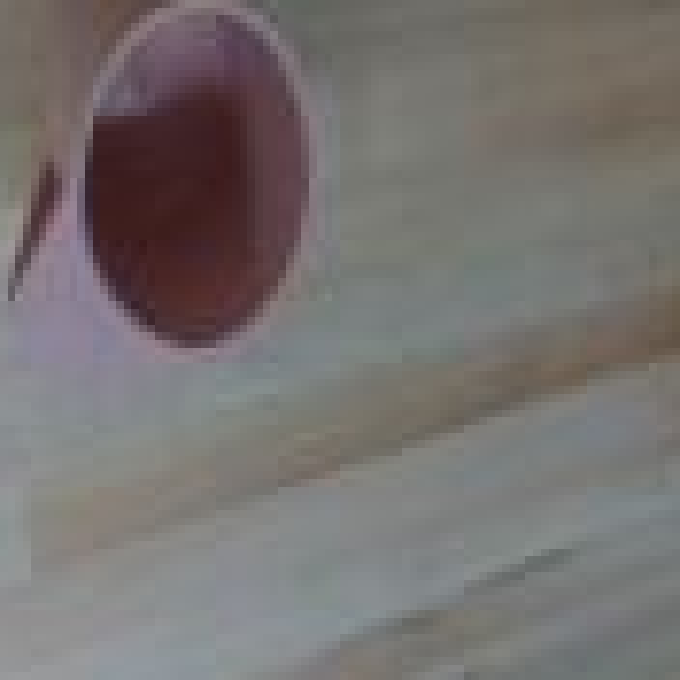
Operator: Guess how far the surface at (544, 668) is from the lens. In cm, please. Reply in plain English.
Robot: The distance from the camera to the surface at (544, 668) is 57 centimeters.
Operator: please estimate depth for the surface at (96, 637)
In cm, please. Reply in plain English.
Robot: From the lens, the surface at (96, 637) is about 45 centimeters away.
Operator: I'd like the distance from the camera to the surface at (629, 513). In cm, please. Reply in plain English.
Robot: The camera is separated from the surface at (629, 513) by 56 centimeters.
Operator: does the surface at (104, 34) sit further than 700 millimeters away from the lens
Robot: No.
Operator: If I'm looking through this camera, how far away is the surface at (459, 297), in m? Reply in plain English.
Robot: The camera sees the surface at (459, 297) at a depth of 0.48 meters.
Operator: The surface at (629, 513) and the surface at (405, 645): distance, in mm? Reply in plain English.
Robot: In the real scene, the surface at (629, 513) and the surface at (405, 645) are separated by 148 millimeters, point to point.
